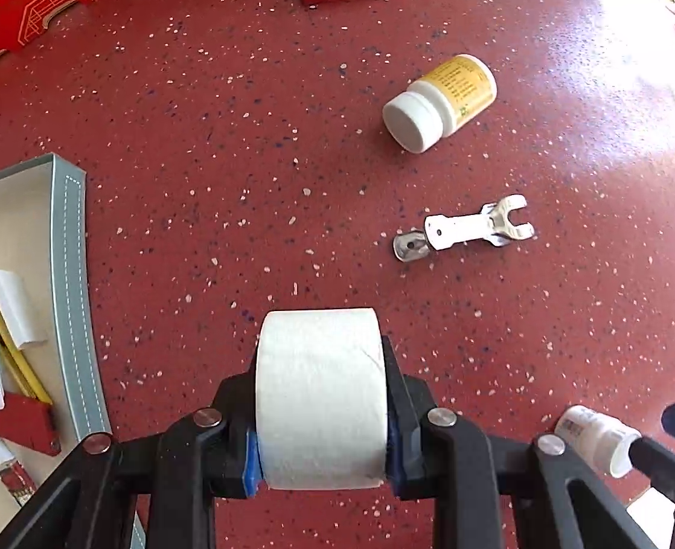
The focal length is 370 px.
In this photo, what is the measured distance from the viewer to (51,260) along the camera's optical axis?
0.476ft

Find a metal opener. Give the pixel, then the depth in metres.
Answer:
(465, 229), 0.170 metres

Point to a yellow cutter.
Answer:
(0, 320)

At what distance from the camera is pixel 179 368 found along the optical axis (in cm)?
18.3

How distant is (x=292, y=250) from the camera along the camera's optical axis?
19.1cm

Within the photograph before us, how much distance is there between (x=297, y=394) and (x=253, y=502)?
152 millimetres

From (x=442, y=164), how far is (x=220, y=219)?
0.13m

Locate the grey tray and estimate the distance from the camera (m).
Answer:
[69, 265], 0.160 m

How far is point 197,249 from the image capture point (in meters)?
0.19

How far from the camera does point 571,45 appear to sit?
0.22m

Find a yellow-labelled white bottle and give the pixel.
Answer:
(441, 102)

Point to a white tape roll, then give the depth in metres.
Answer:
(322, 392), 0.079 metres

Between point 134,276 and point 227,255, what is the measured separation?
0.06 m

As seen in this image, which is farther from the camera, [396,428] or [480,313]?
[480,313]

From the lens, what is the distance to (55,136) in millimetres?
185

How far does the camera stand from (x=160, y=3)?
0.20 meters

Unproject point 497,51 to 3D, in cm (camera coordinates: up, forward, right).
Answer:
(15.6, 21.1, 11.6)

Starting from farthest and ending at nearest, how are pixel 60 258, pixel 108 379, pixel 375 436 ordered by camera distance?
pixel 108 379 → pixel 60 258 → pixel 375 436

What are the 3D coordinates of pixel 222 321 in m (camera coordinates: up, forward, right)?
(-0.025, 0.186, -0.060)

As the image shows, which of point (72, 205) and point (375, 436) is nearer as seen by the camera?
point (375, 436)

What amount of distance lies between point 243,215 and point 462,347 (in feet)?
0.46

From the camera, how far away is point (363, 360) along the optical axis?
0.08 metres
